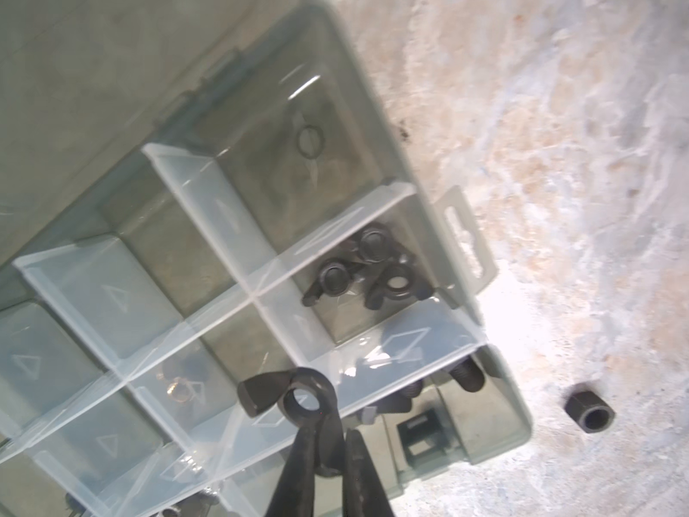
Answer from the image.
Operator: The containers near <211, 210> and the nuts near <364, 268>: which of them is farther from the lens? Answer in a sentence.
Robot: Looking at the containers near <211, 210> and the nuts near <364, 268>, the one further back is the nuts.
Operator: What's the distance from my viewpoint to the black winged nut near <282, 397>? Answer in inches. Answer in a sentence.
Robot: As far as I can tell, the black winged nut near <282, 397> is 4.4 inches from the camera.
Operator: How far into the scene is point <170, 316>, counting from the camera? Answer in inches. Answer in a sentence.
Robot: Seen from the camera, point <170, 316> lies at a depth of 6.7 inches.
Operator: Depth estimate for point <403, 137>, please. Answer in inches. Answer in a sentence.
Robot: From the lens, point <403, 137> is about 6.1 inches away.
